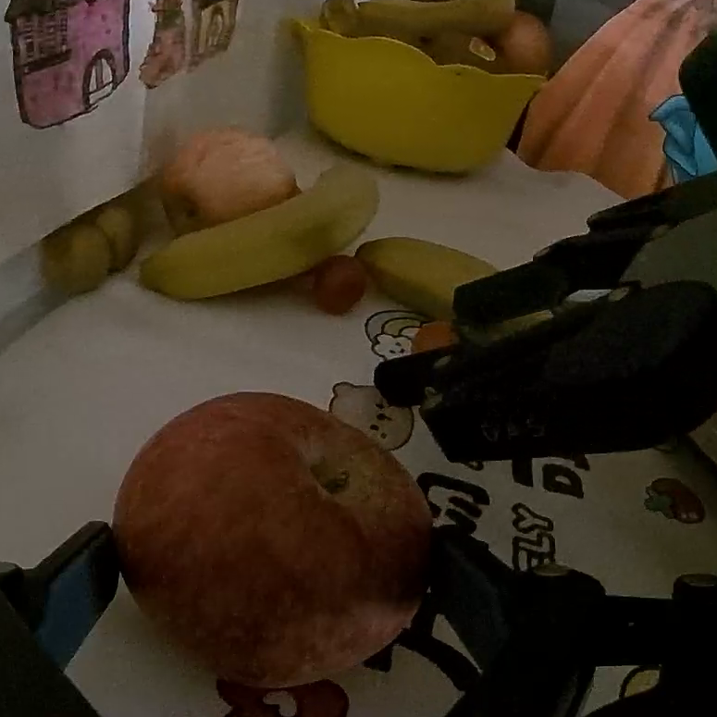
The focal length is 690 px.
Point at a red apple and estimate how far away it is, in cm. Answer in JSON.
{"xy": [271, 549], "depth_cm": 12.0}
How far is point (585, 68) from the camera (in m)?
0.761
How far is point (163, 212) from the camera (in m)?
0.325
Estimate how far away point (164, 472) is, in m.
0.130
